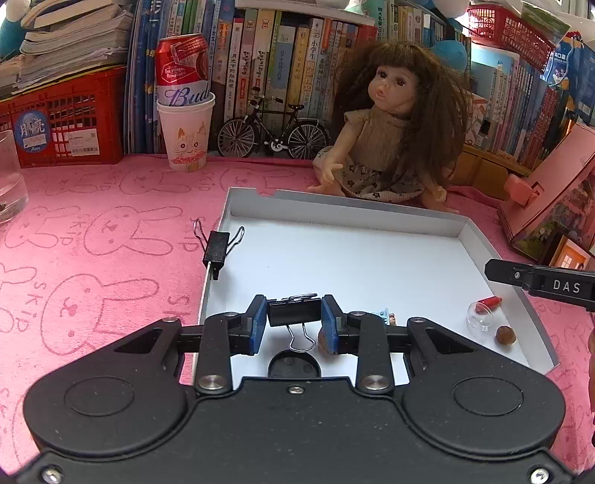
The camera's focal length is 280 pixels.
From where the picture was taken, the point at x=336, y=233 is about 28.9 centimeters away.
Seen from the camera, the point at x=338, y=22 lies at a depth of 32.2 centimeters.
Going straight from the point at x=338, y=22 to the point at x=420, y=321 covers 41.8 centimeters.
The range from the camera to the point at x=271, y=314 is 15.3 centimeters.
